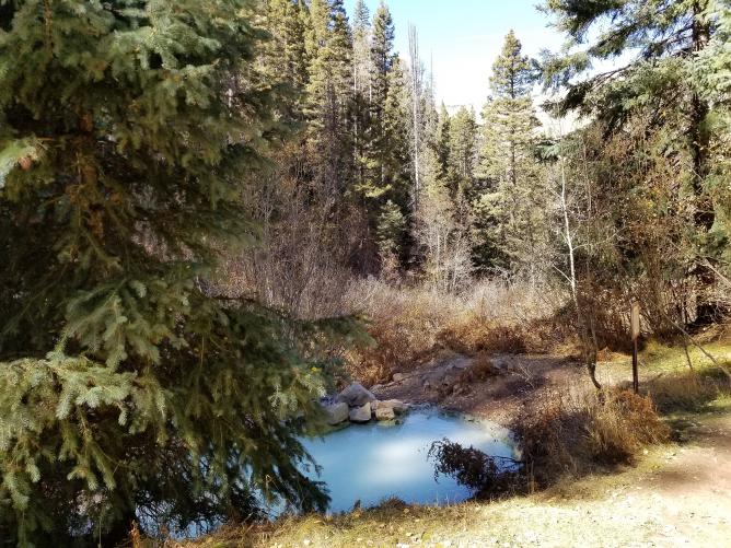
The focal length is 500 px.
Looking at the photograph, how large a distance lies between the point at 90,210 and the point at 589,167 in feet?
27.0

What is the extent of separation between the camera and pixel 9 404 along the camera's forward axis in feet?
8.11

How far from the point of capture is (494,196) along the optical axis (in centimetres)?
2681

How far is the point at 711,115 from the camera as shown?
345 inches

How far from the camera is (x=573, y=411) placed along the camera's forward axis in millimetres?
6797

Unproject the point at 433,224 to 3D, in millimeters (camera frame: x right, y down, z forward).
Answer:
(3293, -2371, 24094)

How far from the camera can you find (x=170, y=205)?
3.43m

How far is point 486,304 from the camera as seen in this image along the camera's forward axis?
573 inches

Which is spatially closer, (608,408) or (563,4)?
(608,408)

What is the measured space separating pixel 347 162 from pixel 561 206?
16.5m

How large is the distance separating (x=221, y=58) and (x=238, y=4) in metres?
0.32

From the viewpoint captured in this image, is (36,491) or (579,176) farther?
(579,176)

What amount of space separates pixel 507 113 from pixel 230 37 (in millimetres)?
27131

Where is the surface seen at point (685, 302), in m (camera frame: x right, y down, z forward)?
(6.19, 0.55, 9.68)

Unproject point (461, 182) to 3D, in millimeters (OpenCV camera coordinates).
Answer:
(5612, -5388, 29328)

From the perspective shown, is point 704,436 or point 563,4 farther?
point 563,4

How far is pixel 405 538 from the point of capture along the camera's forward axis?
12.3 ft

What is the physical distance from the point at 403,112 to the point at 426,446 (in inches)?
1128

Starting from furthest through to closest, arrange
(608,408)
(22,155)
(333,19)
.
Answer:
(333,19), (608,408), (22,155)

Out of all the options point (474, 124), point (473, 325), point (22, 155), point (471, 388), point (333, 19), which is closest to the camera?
point (22, 155)

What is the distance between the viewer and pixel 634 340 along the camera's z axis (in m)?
6.46

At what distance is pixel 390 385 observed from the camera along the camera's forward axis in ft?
36.6

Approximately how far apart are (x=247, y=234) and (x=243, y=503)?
7.46 ft
